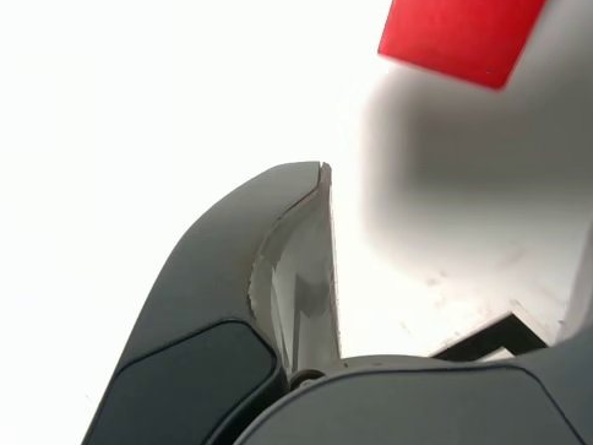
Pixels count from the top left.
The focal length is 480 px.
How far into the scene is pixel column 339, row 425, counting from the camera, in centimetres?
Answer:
Roughly 5.6 centimetres
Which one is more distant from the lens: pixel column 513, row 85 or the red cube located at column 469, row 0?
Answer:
Pixel column 513, row 85
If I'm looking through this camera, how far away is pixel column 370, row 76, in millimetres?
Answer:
Roughly 186 millimetres
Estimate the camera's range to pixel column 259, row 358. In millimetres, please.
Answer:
Roughly 69 millimetres
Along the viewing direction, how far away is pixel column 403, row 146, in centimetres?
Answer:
Roughly 19.9 centimetres
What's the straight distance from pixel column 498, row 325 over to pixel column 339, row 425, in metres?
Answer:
Roughly 0.210 metres
